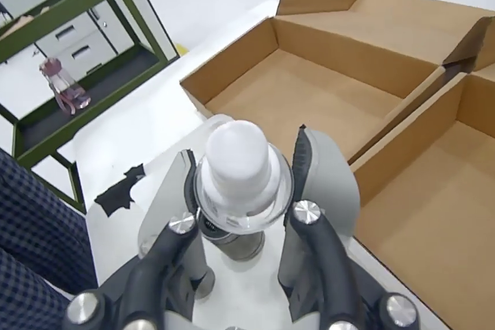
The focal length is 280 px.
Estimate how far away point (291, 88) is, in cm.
46.3
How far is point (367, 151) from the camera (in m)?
0.266
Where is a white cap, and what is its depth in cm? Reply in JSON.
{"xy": [242, 172], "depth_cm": 8.5}
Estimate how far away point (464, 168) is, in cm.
28.5
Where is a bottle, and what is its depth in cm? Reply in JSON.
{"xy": [71, 98], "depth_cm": 111.5}
